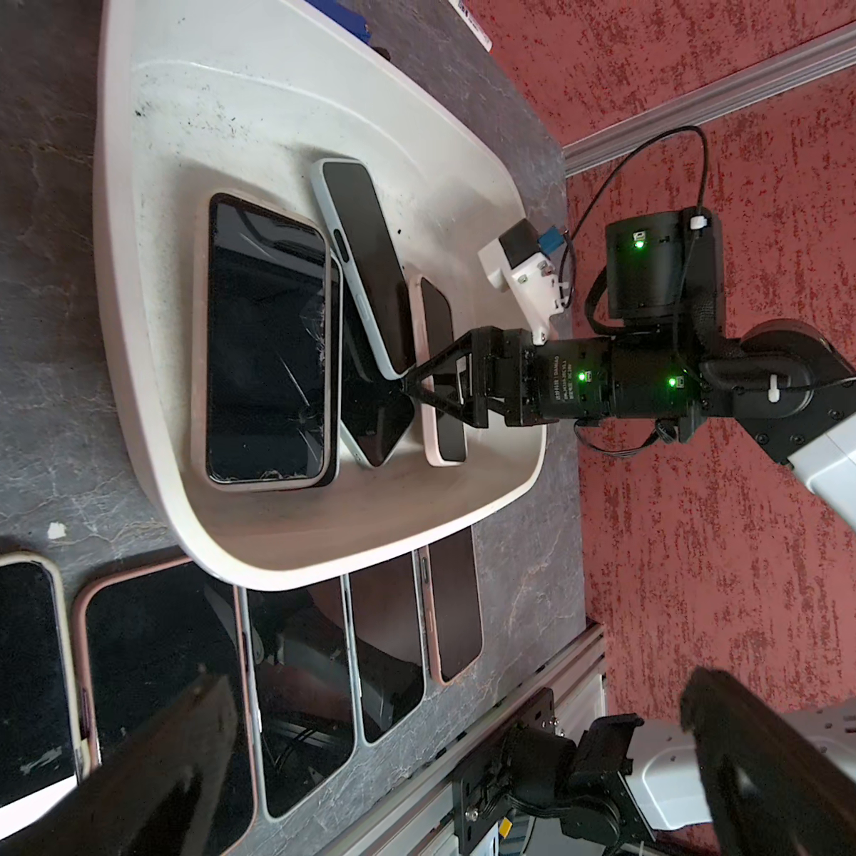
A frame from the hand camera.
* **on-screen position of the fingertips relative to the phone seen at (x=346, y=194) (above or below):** below
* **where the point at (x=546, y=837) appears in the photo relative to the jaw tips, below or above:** below
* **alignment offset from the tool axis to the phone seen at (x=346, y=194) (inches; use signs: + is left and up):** +3.3, +2.8
